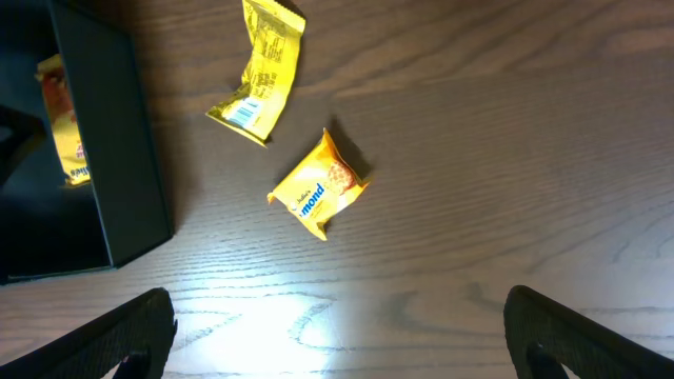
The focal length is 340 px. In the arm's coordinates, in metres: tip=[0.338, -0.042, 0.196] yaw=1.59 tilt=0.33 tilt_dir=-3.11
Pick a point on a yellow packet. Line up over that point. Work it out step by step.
Yellow packet: pixel (321, 187)
Going straight down, the gripper lands at: (336, 209)
Gap right in the image ≈ -0.012 m
Gap up in the image ≈ 0.018 m
Image right, in the arm's axes = (cos(yaw), sin(yaw)) = (cos(1.59), sin(1.59)) = (-0.019, 1.000)
Image up, in the arm's axes = (-sin(yaw), cos(yaw)) = (-1.000, -0.019)
Move = gap right × image right + gap up × image up = -0.012 × (-0.019, 1.000) + 0.018 × (-1.000, -0.019) = (-0.018, -0.012) m
New position = tip + move = (0.338, -0.042) + (-0.018, -0.012) = (0.320, -0.054) m
Distance to move = √((-0.018)² + (-0.012)²) = 0.022 m
Lined up to begin with (within 0.02 m)? 0.022 ≥ 0.02, so no
